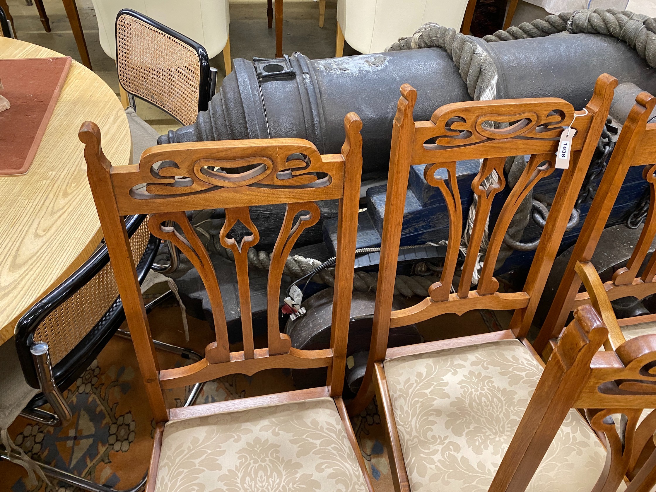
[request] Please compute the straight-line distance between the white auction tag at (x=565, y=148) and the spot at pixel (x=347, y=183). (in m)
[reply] 0.45
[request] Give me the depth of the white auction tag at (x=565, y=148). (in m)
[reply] 1.35
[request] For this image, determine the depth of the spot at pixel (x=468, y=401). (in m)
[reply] 1.51
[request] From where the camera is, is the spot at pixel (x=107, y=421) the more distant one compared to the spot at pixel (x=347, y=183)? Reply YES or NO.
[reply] YES.
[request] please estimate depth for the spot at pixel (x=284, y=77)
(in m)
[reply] 1.79
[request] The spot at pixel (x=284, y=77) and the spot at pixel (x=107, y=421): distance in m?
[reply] 1.09
